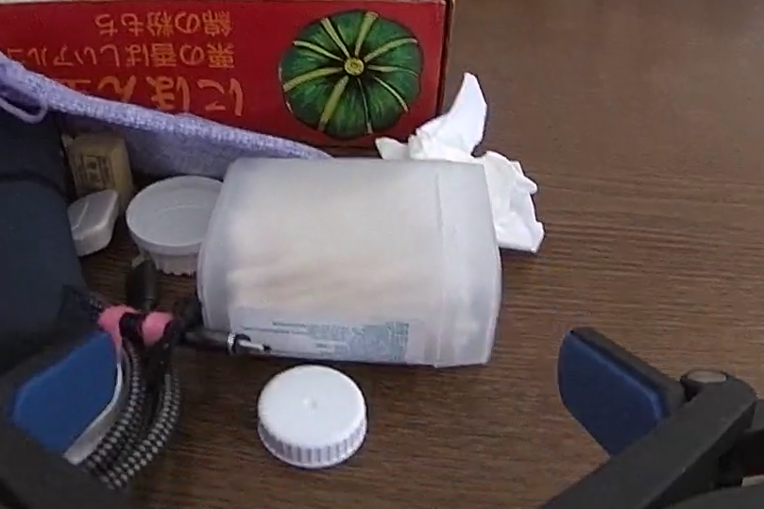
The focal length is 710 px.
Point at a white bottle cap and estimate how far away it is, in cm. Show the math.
Location: (312, 414)
Edges: (258, 417), (367, 417)
Apparent size = 367 - 258 = 109 px
True size ≈ 3.0 cm
Distance from the camera = focal length × true size / apparent size = 710 × 3.0 / 109 = 19.5 cm
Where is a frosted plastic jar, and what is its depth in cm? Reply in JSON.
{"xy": [355, 262], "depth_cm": 19.2}
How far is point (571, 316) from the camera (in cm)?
22.6
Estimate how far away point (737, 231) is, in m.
0.26
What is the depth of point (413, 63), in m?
0.29
